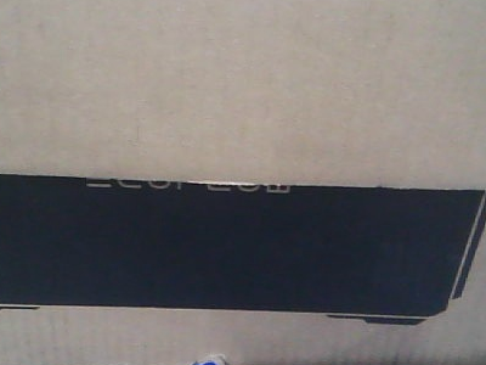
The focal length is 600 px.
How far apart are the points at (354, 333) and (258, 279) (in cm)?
5.8
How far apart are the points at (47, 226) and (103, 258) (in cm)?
2.8
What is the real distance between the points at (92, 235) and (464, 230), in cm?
16.0
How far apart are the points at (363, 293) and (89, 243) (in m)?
0.126
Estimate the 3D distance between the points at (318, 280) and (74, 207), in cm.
11.3
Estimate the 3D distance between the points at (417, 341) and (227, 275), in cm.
10.1
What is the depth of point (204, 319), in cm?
28.2
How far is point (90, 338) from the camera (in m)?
0.287
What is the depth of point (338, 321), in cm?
28.3
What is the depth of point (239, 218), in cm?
25.5
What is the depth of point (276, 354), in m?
0.295
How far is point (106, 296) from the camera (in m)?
0.274
